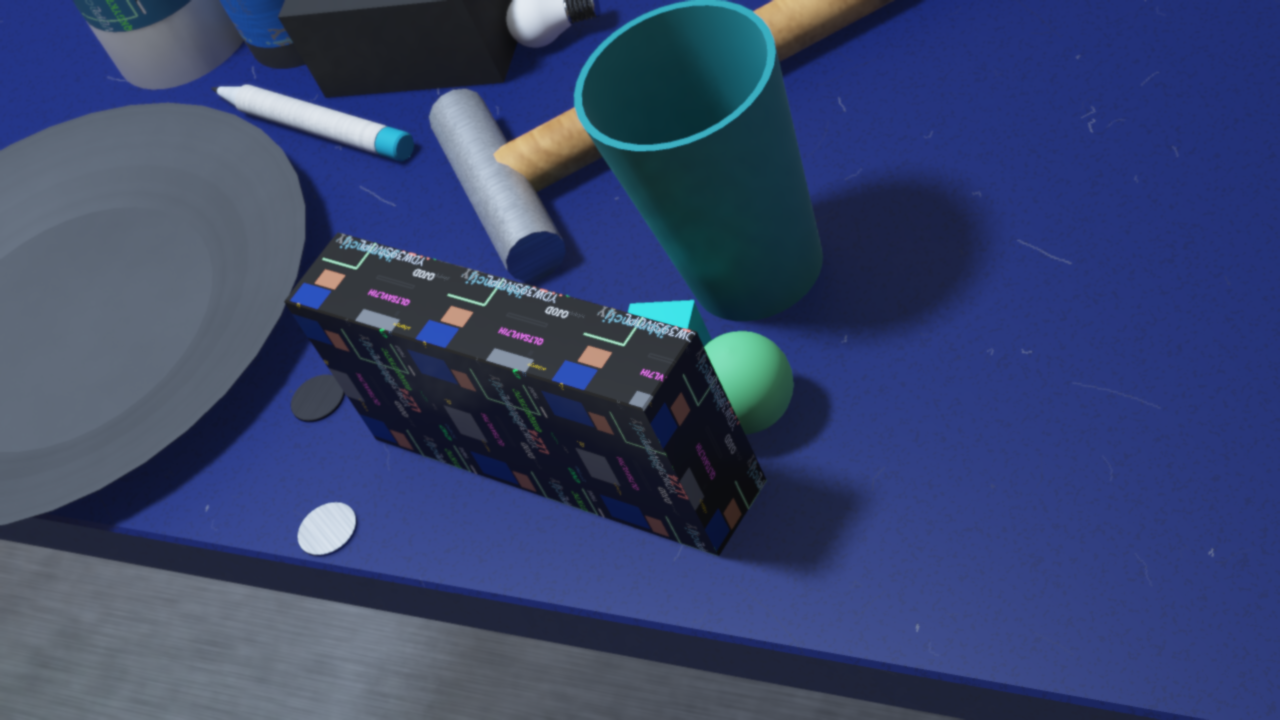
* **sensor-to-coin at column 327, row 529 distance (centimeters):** 93.0
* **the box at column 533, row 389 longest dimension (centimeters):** 19.2
